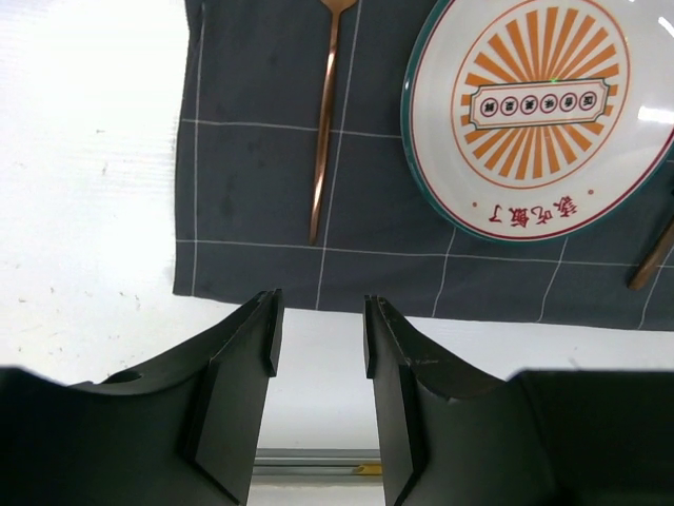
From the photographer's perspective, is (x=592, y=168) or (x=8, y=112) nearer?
(x=8, y=112)

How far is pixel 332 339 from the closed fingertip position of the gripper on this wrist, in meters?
0.218

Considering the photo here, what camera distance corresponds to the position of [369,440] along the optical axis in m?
0.419

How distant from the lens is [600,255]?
340 millimetres

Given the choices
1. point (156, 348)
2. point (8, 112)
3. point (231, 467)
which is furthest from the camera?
point (156, 348)

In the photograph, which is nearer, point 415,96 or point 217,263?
point 415,96

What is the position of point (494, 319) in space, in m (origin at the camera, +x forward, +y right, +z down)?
(0.359, 0.137, 0.055)

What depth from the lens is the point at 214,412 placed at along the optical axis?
81 mm

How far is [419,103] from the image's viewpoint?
0.269 m

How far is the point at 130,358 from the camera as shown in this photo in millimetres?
352

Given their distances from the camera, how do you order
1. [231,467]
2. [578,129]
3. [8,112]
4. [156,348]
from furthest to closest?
[156,348], [578,129], [8,112], [231,467]

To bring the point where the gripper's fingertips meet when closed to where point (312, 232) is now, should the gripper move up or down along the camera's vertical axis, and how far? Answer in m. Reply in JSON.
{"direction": "up", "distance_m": 0.035}

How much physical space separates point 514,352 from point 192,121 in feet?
1.097

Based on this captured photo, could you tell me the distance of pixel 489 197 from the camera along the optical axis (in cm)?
30.6

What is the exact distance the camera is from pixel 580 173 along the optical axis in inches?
11.99

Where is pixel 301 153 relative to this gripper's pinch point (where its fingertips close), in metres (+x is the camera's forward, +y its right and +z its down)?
(0.137, -0.018, -0.088)

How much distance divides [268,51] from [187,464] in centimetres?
24.7

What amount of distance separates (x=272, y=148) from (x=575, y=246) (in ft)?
0.829

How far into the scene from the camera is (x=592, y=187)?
0.305 m

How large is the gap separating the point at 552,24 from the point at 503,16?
0.034 meters

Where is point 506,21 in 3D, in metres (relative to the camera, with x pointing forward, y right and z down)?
(0.257, 0.106, -0.147)

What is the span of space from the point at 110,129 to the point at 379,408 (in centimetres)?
25.8

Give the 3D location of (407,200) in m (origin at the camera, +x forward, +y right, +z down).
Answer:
(0.307, 0.052, -0.041)

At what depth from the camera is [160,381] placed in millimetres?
72

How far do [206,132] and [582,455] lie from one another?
281 millimetres

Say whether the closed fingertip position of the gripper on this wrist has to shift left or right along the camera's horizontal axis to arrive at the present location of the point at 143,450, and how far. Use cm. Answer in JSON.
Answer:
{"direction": "left", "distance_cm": 2.1}

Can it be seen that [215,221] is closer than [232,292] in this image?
Yes
